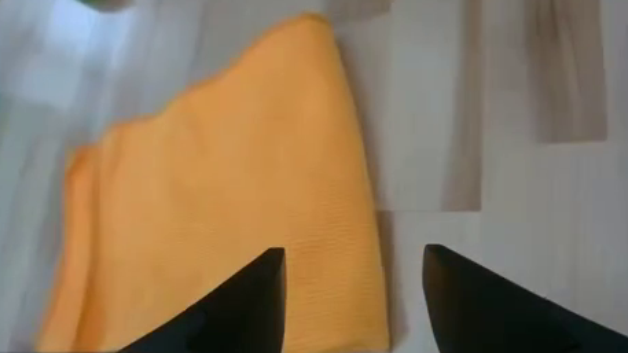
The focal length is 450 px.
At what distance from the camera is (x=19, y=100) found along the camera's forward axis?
1.294 ft

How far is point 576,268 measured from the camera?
0.515ft

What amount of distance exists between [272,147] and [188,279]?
82mm

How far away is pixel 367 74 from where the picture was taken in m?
0.22

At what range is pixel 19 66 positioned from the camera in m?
0.41

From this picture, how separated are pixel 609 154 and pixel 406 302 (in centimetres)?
9.4

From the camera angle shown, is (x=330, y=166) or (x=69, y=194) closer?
(x=330, y=166)

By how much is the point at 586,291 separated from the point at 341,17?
17.4 centimetres

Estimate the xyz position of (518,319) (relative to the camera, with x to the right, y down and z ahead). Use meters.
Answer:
(0.031, 0.022, 0.067)

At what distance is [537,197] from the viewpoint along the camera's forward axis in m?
0.17

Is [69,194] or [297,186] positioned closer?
[297,186]

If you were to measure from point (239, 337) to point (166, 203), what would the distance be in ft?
0.68

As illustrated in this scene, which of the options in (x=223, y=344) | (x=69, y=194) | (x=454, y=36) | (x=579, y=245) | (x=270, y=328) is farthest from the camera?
(x=69, y=194)

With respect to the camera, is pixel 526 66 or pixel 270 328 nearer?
pixel 270 328

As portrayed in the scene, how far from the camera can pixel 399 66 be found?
216 mm

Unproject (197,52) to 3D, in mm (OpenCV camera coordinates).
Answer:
(-76, -81, 292)

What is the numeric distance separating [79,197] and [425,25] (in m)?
0.23

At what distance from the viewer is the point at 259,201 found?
229 mm

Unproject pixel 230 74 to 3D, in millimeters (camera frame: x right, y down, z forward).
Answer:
(-48, -58, 258)

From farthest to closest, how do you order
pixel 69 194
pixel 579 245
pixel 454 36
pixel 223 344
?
1. pixel 69 194
2. pixel 454 36
3. pixel 579 245
4. pixel 223 344

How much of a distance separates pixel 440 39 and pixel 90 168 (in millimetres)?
228

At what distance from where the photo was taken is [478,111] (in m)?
0.19

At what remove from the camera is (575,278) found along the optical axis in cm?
15.6
